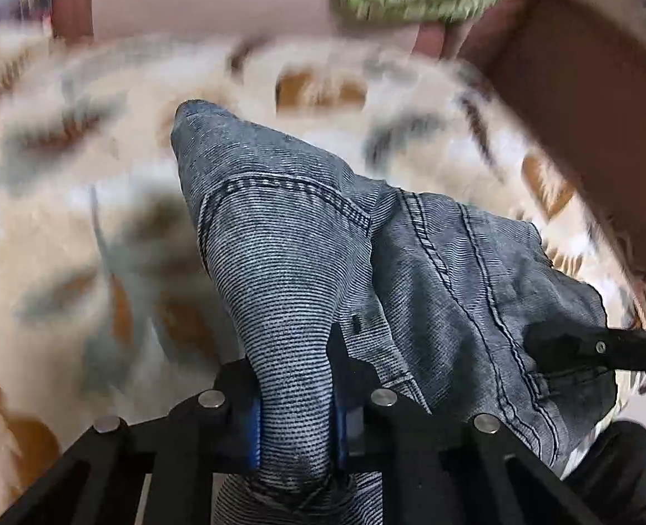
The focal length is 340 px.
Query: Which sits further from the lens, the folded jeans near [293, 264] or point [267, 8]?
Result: Point [267, 8] lies farther out.
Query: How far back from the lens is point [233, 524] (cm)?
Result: Roughly 7.5cm.
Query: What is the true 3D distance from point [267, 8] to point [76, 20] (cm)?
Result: Just about 33.4cm.
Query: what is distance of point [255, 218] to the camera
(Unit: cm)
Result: 10.8cm or so.
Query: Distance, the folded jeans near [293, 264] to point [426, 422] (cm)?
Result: It comes to 5.8cm.
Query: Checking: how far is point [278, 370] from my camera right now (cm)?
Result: Looks like 8.5cm.
